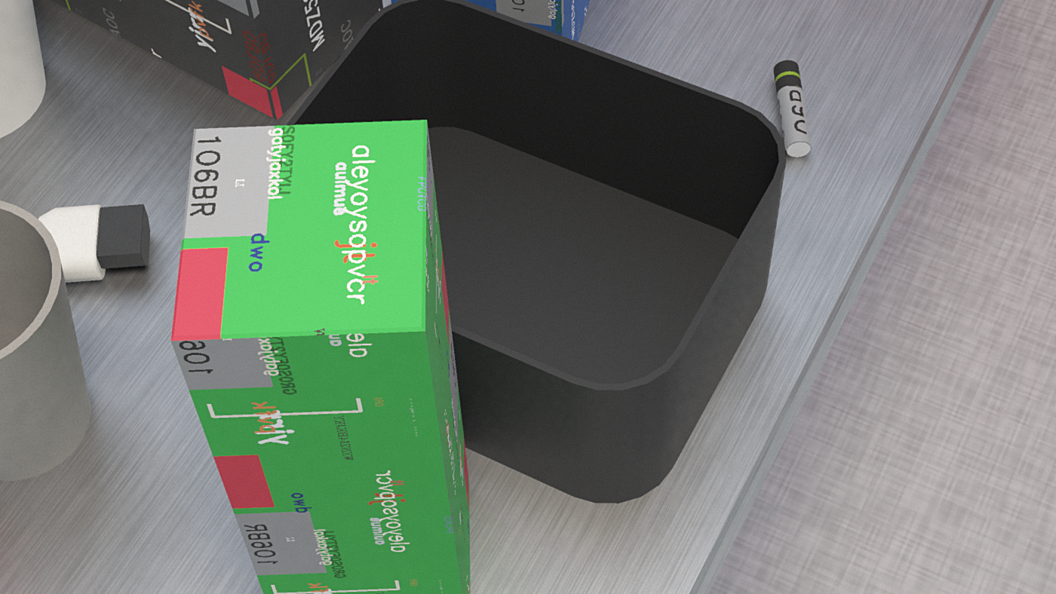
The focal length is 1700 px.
Which sits in front relative to the camera, the bin located at 574,234 or point 612,460? point 612,460
please estimate depth for the plug located at 99,238 roughly 0.656 m
Based on this photo, what's the distance between the bin located at 574,234 and the box located at 326,355? roughly 0.264 m
How far is the battery located at 792,108 from the plug located at 99,238? roughly 0.280 m
For this image, determine the depth of the box located at 326,355. roughly 0.414 m
how far away is the battery located at 792,108 from the camera in this shot roughly 0.690 m
